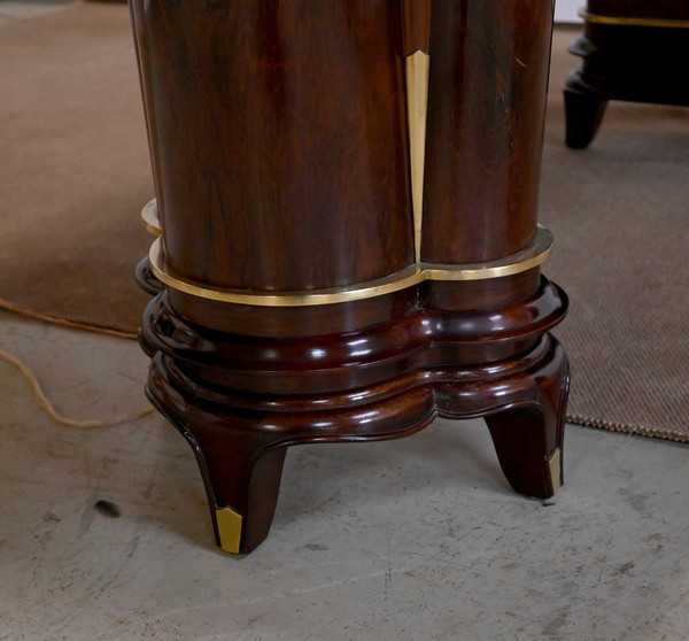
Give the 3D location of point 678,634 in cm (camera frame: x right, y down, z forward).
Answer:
(32, 30, 96)

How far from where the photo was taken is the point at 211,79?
0.89m

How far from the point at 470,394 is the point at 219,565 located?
0.33m

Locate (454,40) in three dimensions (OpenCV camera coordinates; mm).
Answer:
(102, -260, 919)

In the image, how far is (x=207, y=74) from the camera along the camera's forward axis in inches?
34.9

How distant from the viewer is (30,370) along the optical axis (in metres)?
1.50

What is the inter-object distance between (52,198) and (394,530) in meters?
1.41

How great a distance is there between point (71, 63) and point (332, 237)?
290 centimetres

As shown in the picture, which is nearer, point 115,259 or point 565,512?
point 565,512

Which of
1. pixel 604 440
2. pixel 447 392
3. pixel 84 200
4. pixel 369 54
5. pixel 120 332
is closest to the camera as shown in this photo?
pixel 369 54

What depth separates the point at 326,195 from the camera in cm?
93

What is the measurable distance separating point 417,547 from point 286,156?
18.2 inches

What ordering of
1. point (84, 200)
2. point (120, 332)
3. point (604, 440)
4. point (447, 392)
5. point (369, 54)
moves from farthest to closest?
1. point (84, 200)
2. point (120, 332)
3. point (604, 440)
4. point (447, 392)
5. point (369, 54)

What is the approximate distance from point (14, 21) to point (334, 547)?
3.93 meters

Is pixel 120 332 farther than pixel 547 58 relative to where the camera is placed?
Yes

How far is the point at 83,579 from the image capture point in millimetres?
1050

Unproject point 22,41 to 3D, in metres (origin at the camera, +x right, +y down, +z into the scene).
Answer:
(-1.29, -1.11, 3.95)

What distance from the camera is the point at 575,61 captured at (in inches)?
133

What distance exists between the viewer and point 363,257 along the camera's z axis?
3.17 feet

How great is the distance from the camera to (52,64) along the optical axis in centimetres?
354

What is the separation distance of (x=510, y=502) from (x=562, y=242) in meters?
0.89

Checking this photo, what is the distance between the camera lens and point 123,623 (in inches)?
38.8

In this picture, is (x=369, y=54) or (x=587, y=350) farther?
(x=587, y=350)
